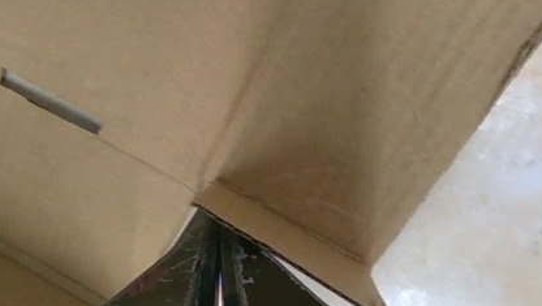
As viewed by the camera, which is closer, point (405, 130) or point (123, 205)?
point (405, 130)

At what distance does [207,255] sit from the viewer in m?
0.104

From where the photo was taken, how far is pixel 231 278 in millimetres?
95

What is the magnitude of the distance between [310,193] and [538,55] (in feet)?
0.195

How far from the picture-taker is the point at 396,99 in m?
0.128

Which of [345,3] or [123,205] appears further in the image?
[123,205]

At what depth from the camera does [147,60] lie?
0.436 feet

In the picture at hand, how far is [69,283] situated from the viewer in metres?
0.168

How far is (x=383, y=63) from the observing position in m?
0.124

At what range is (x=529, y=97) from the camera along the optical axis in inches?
4.93

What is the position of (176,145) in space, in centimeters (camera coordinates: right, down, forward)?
(-2.4, -0.2, 14.2)

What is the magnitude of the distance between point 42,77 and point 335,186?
0.079 meters

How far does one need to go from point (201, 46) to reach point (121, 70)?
0.022m

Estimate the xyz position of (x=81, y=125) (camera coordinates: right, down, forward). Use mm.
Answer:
(-50, -7, 145)

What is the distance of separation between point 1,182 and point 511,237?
0.137m

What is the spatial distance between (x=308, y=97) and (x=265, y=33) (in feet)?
0.058

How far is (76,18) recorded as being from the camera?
0.432ft

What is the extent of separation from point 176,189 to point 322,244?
41 millimetres

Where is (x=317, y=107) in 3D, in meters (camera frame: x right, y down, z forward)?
(0.010, -0.011, 0.132)

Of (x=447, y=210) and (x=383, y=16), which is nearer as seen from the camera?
(x=383, y=16)

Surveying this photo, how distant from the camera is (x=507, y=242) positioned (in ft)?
0.466
